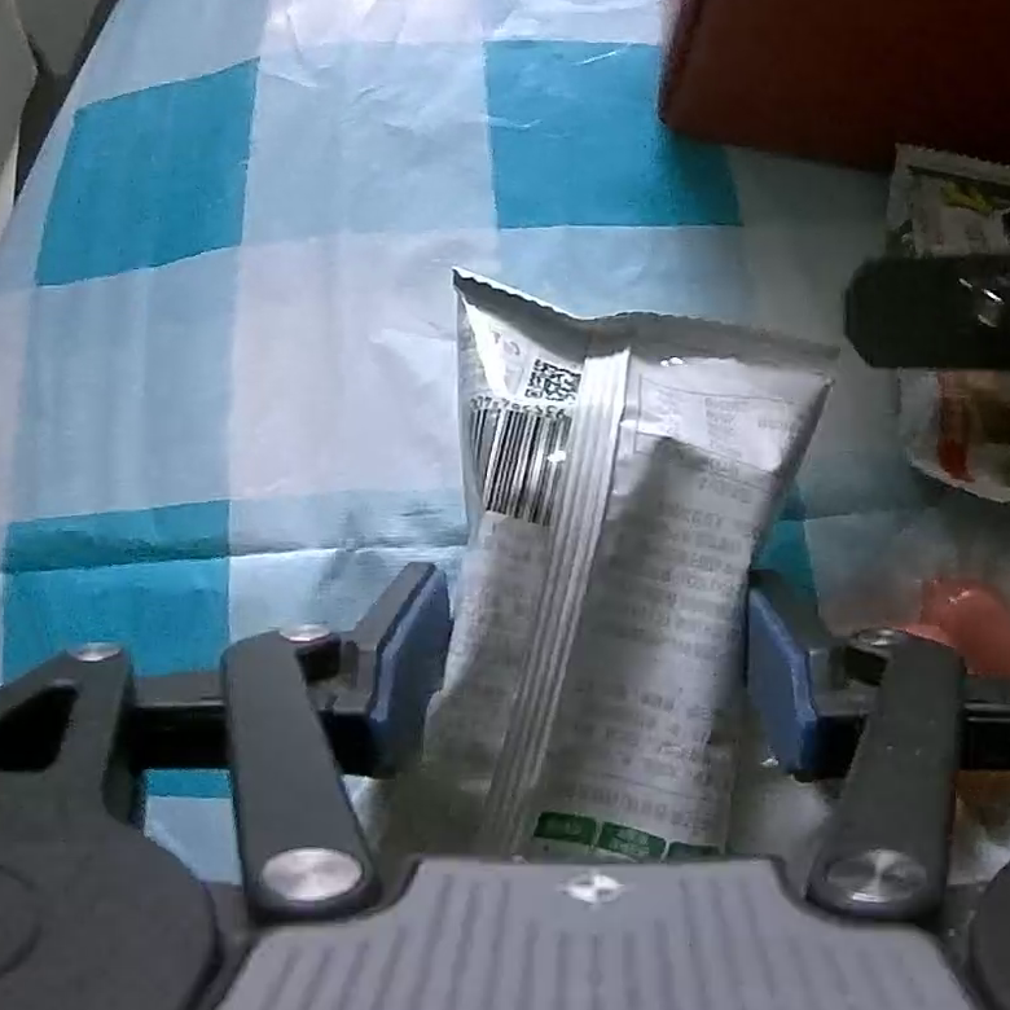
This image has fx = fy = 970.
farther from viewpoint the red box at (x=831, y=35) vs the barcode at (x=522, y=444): The red box.
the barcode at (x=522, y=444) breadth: 0.5 inches.
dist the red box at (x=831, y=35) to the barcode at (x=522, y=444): 4.3 inches.
